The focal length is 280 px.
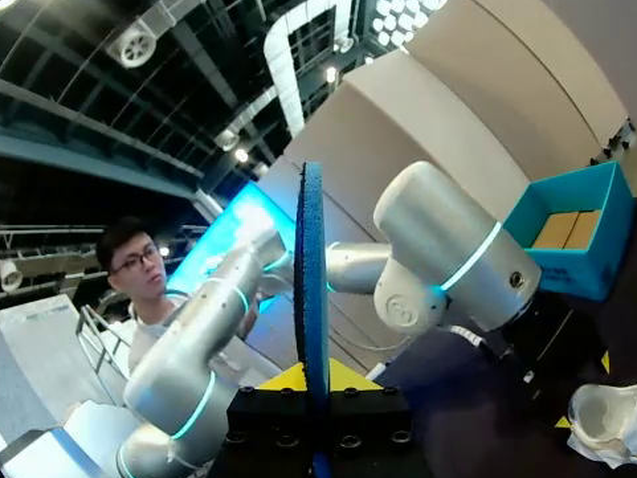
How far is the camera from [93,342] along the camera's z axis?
4.646 feet

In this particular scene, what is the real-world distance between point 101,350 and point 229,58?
6.62 meters

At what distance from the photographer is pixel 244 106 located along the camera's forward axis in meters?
6.83

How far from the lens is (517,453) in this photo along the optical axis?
27.3 cm

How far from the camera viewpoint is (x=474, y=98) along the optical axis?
1740 millimetres

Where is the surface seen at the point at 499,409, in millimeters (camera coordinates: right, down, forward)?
(363, 332, 389)

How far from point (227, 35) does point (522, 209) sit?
665.3 centimetres

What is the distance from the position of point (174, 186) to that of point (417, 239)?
817.0 centimetres

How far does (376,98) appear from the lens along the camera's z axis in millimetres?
1590

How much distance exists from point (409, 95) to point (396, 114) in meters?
0.25

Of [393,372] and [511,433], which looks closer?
[511,433]

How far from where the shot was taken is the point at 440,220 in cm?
24.5

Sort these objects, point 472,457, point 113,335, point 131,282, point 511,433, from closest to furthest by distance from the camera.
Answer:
point 511,433, point 472,457, point 131,282, point 113,335

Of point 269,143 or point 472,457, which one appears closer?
point 472,457

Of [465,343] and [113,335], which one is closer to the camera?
[465,343]

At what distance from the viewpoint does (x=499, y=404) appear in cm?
40.0

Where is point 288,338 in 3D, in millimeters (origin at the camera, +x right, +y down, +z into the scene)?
(-235, 758, 2035)

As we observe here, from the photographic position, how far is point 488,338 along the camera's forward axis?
25.5 cm

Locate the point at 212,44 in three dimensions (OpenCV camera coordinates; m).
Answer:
(-2.338, -4.384, 4.784)

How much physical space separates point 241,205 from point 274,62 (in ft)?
18.60

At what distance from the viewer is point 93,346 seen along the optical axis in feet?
4.63

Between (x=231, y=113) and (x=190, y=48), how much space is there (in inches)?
102.89

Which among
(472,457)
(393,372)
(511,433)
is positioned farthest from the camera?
(393,372)
